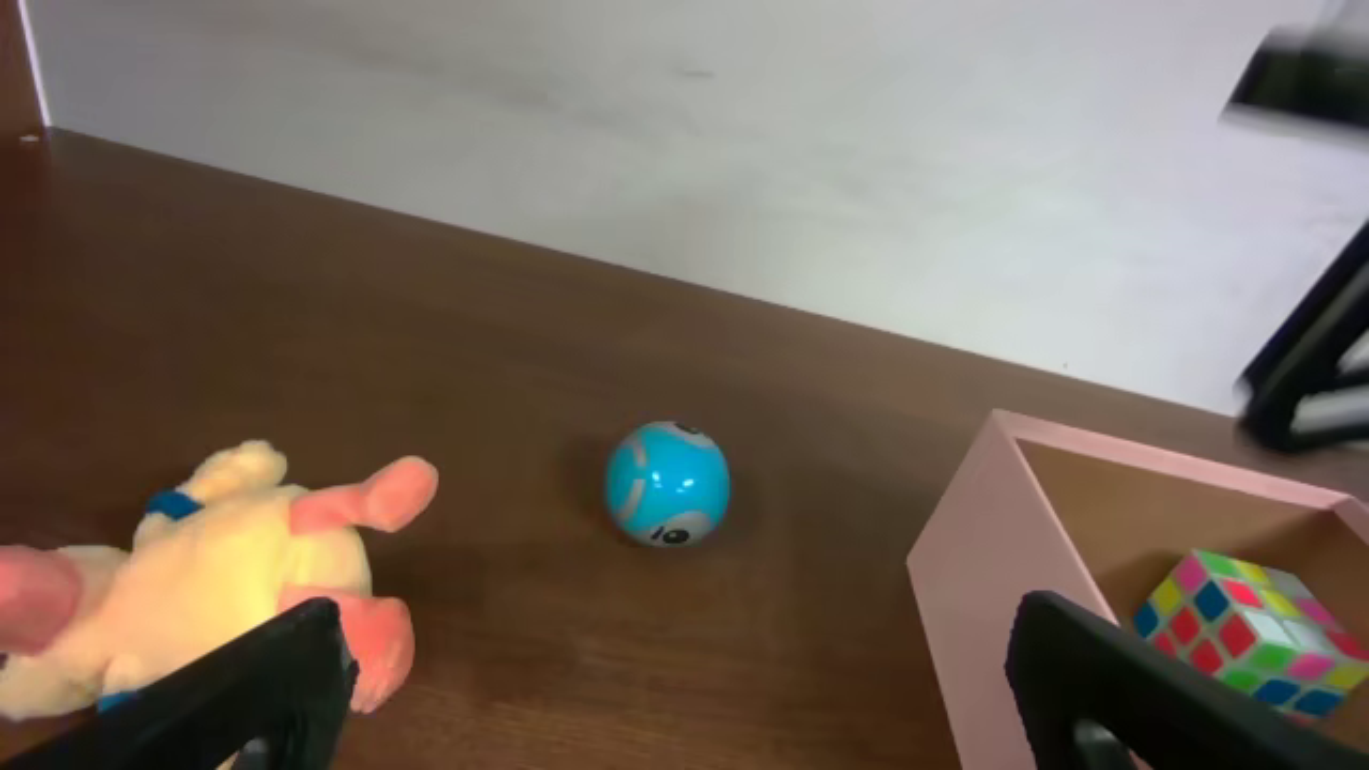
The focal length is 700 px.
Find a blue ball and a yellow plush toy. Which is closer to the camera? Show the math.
Blue ball: at (668, 488), depth ≈ 31.0 cm
Yellow plush toy: at (249, 548), depth ≈ 22.1 cm
Depths: 22.1 < 31.0
Closer: yellow plush toy
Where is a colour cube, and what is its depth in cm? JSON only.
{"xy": [1233, 617], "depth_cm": 31.1}
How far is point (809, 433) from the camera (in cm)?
46.1
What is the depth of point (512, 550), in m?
0.318
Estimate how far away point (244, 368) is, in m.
0.380
